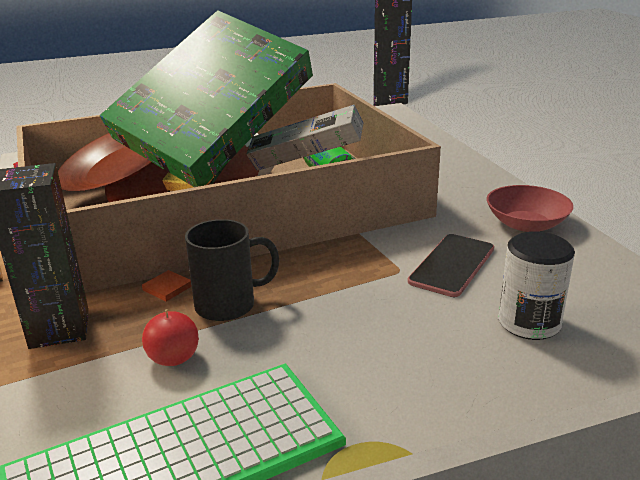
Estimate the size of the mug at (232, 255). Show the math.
Actual size ≈ 12.2 cm
Opposite edges: (228, 220), (240, 315)
Apparent size = √((240 − 228)² + (315 − 220)²) = 96 px
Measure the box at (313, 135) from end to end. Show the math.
Actual size ≈ 18.9 cm
Opposite edges: (248, 156), (362, 121)
Apparent size = √((362 − 248)² + (156 − 121)²) = 119 px
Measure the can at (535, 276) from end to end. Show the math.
Actual size ≈ 12.7 cm
Opposite edges: (524, 338), (544, 232)
Apparent size = √((544 − 524)² + (338 − 232)²) = 108 px
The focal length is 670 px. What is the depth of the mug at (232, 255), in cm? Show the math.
Distance from the camera = focal length × actual size ÷ apparent size = 670 × 12.2 ÷ 96 = 85.1 cm
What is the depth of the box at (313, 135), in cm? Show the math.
Distance from the camera = focal length × actual size ÷ apparent size = 670 × 18.9 ÷ 119 = 106.4 cm
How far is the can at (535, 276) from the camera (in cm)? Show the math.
Distance from the camera = focal length × actual size ÷ apparent size = 670 × 12.7 ÷ 108 = 78.8 cm
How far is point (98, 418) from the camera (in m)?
0.693
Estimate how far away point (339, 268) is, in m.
0.947
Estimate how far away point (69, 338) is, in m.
0.804
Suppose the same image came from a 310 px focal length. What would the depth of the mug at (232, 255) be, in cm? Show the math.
Distance from the camera = focal length × actual size ÷ apparent size = 310 × 12.2 ÷ 96 = 39.4 cm
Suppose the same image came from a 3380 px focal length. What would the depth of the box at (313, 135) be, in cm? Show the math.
Distance from the camera = focal length × actual size ÷ apparent size = 3380 × 18.9 ÷ 119 = 536.8 cm
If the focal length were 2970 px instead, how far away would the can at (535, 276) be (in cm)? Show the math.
Distance from the camera = focal length × actual size ÷ apparent size = 2970 × 12.7 ÷ 108 = 349.2 cm
